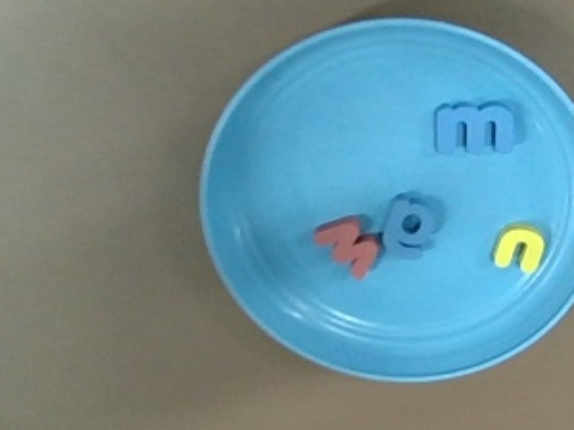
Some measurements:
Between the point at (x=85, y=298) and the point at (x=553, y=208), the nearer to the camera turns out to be the point at (x=553, y=208).
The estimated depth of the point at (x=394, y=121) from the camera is 360 mm.
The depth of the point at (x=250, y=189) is 386 mm.
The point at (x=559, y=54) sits 333 mm from the camera.
